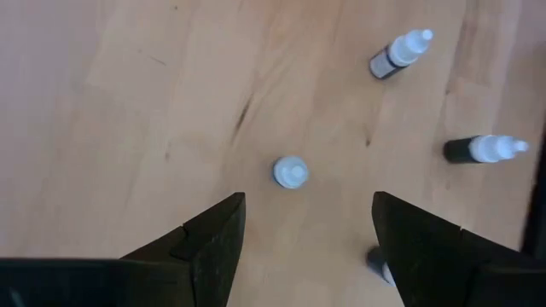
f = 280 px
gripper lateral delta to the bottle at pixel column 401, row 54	right by 6.5 cm
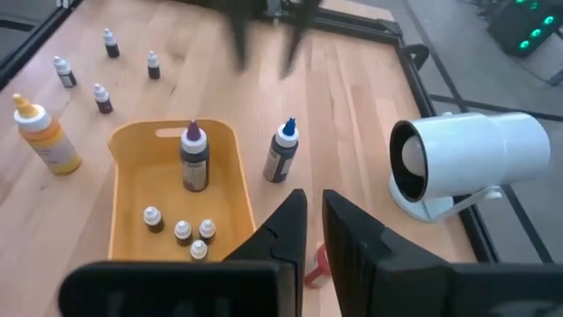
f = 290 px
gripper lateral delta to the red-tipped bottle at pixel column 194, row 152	left by 10.7 cm
